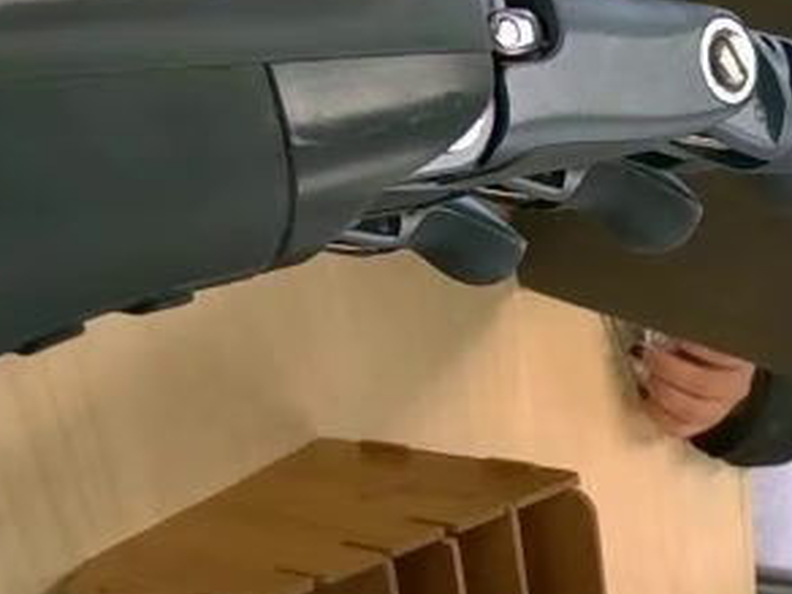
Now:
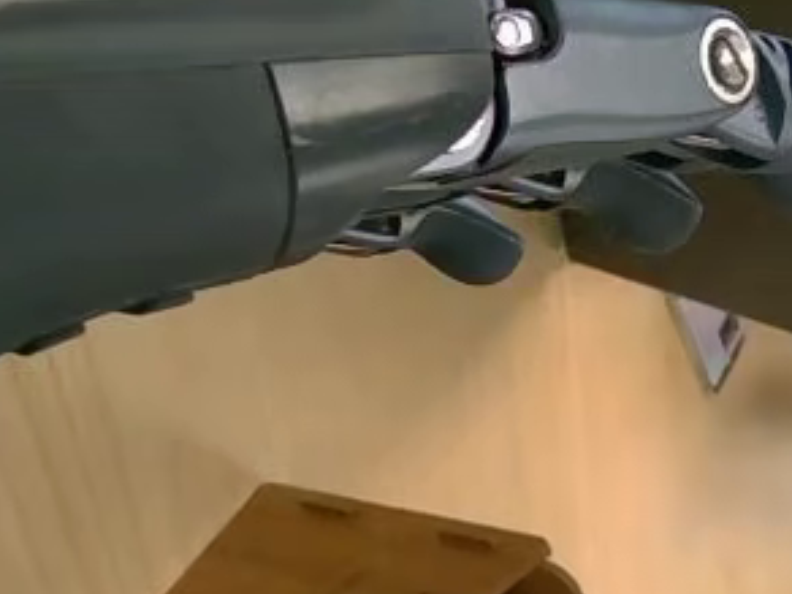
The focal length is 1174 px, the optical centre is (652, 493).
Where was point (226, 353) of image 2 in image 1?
[205, 375]
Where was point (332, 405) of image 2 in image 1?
[301, 422]
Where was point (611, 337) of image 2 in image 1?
[557, 361]
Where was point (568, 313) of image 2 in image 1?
[518, 338]
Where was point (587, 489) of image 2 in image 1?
hidden
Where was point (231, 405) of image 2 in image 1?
[209, 422]
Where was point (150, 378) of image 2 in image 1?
[136, 397]
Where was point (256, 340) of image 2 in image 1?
[232, 362]
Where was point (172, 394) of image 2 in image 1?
[155, 412]
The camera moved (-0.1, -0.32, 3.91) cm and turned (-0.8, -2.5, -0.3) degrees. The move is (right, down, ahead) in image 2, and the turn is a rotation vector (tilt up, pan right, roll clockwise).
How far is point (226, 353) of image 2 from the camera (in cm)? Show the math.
Same point in image 1: (205, 375)
Lens distortion: small
Corrected for the turn = (205, 375) rotated by (0.8, 2.5, 0.3) degrees = (263, 358)
Shift in x = 263 - 226 = 37 px
Pixels from centre = 263 - 652 = -389 px
Depth = (focal length * move right - pixels from centre * move ahead) / shift = (1174 * (-0.1) - (-389) * 3.91) / 37 = (-117.4 - (-1520.99)) / 37 = 1403.59 / 37 = 37.9 cm
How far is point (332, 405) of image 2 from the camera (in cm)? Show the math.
Same point in image 1: (301, 422)
Lens distortion: small
Corrected for the turn = (301, 422) rotated by (0.8, 2.5, 0.3) degrees = (356, 405)
Shift in x = 356 - 332 = 24 px
Pixels from centre = 356 - 652 = -296 px
Depth = (focal length * move right - pixels from centre * move ahead) / shift = (1174 * (-0.1) - (-296) * 3.91) / 24 = (-117.4 - (-1157.36)) / 24 = 1039.96 / 24 = 43.3 cm
